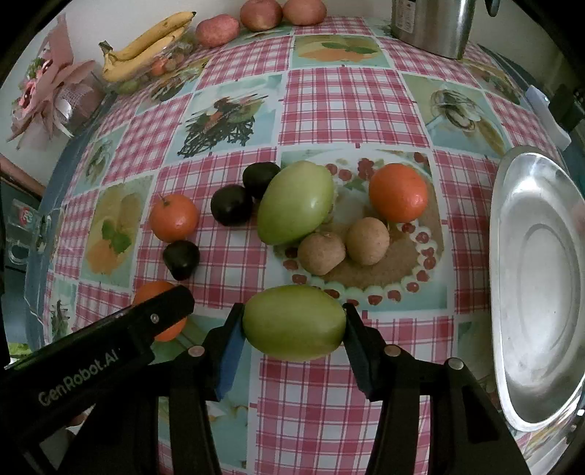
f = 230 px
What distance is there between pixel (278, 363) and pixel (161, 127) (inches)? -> Roughly 10.8 in in a straight line.
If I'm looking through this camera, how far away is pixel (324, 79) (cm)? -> 17.7 cm, roughly.
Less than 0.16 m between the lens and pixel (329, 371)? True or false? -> True
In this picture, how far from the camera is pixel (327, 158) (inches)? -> Depth: 6.0 in.
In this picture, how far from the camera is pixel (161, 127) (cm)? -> Around 20.6 cm.
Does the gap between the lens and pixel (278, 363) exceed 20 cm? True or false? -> False
